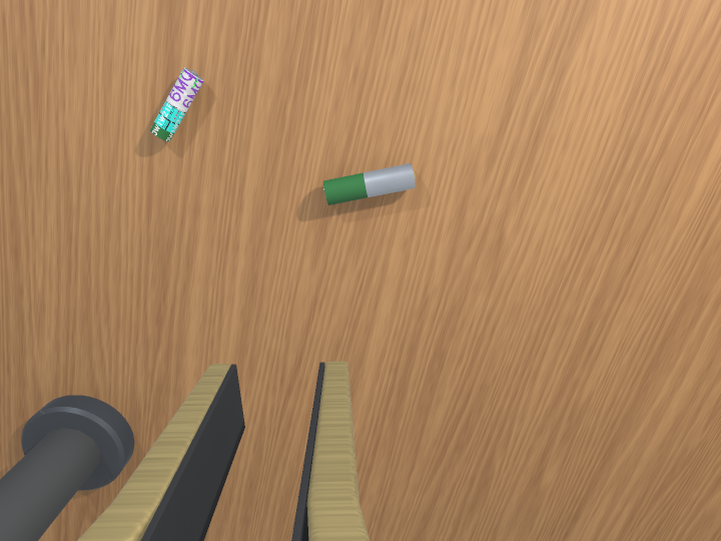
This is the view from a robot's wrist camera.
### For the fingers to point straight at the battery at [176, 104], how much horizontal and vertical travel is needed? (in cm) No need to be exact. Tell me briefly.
About 11 cm left and 6 cm up.

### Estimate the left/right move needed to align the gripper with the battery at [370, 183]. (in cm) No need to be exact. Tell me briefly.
Looks like 2 cm right.

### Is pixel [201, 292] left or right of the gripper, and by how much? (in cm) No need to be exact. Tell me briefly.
11 cm left, more or less.

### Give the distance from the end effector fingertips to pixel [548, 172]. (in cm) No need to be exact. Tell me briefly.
30 cm away.

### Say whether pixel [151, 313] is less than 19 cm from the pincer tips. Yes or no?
no

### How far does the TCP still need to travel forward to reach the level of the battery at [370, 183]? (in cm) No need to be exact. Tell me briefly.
24 cm.

